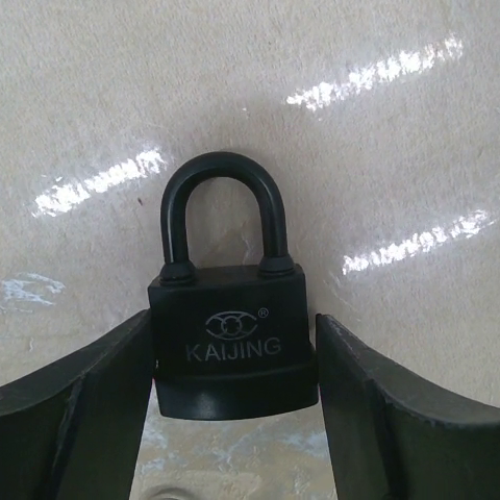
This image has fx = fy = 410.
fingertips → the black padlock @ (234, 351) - 1.8 centimeters
